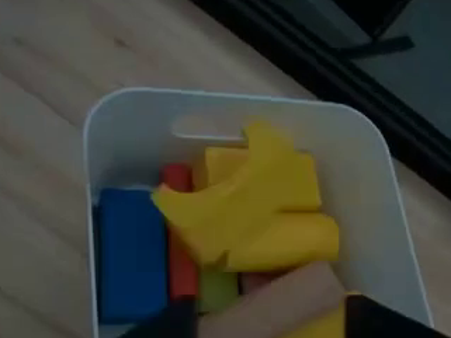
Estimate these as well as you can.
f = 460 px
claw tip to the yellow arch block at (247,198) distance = 119 millimeters
